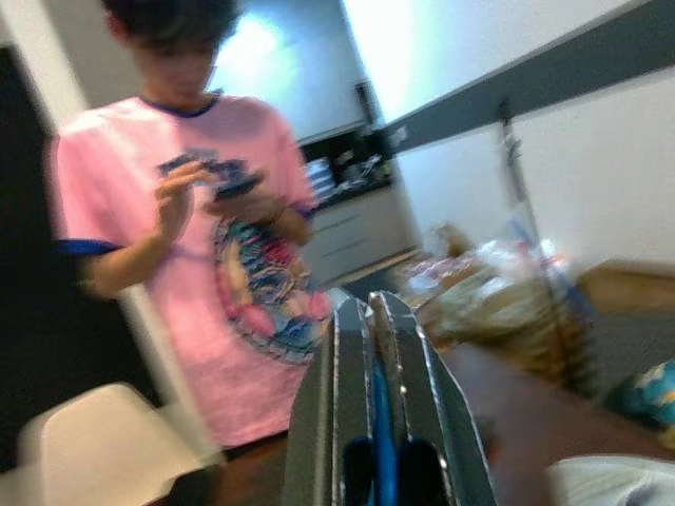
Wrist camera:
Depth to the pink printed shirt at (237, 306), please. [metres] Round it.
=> 0.76
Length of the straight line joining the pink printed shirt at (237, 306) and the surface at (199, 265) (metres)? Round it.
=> 0.10
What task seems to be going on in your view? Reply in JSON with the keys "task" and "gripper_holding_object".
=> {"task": "no clear manipulation task; a person stands nearby using a handheld device", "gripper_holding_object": "unclear"}
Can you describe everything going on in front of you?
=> A dark-haired person in a pink printed T-shirt with blue trim stands looking down at a phone-like device in their hands. My gripper points forward over a dark brown surface, with a pale chair to the left and plastic bags piled up to the right. Behind them are white walls with a dark stripe and what looks like a kitchen counter, all rather blurry.
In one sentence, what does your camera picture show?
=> It shows a blurry, tilted view of an indoor room where someone in a pink T-shirt is using a handheld device, with my gripper in the foreground.
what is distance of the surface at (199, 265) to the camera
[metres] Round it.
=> 0.75
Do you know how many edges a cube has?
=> A cube has 12 edges.
